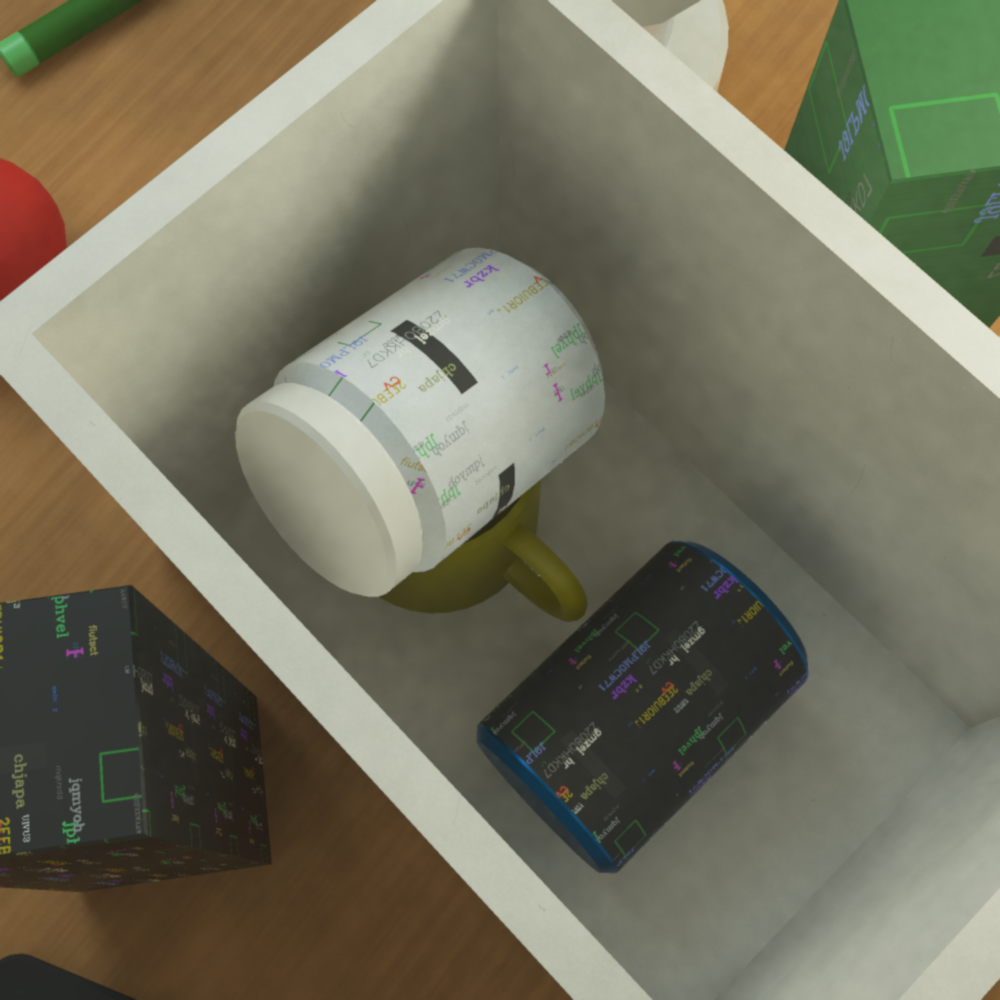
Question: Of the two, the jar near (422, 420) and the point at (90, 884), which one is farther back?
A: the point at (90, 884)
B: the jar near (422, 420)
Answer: A

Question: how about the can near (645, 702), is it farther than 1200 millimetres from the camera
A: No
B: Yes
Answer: A

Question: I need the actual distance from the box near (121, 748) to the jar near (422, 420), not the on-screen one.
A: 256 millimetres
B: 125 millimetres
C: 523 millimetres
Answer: B

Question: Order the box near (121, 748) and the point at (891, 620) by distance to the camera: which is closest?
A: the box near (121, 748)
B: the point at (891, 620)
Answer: A

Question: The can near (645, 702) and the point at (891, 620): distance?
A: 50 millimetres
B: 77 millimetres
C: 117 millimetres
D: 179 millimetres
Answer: C

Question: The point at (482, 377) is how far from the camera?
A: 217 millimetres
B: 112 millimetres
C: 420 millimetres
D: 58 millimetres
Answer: C

